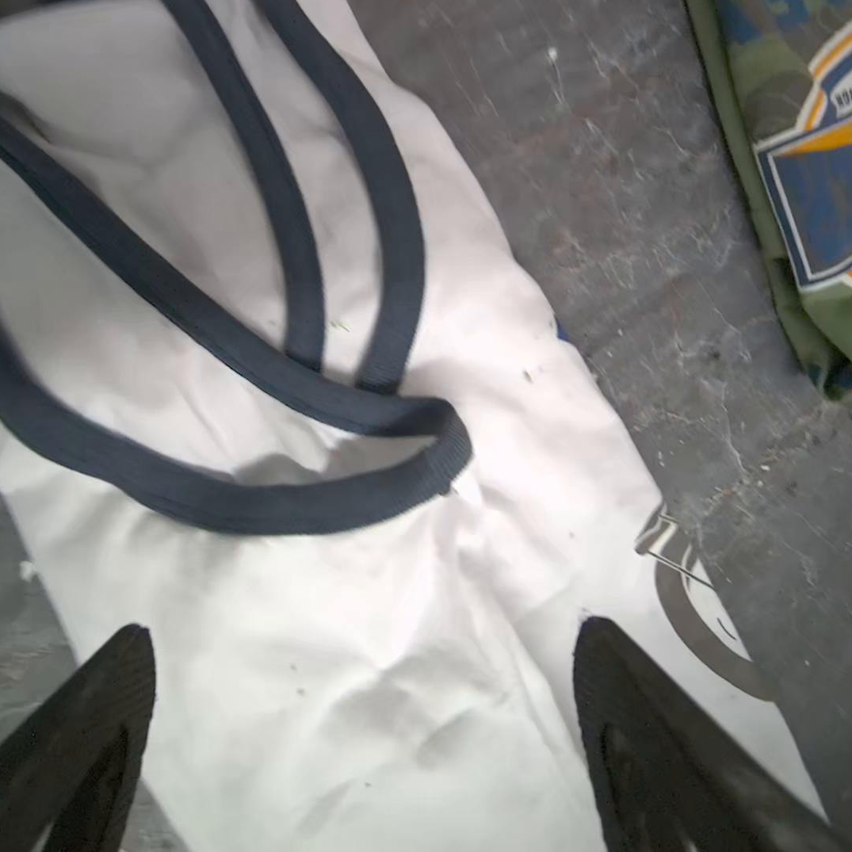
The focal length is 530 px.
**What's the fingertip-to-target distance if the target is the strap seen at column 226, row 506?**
Approximately 0.109 metres

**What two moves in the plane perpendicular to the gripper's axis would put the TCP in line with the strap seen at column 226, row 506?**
0.048 metres left, 0.042 metres down

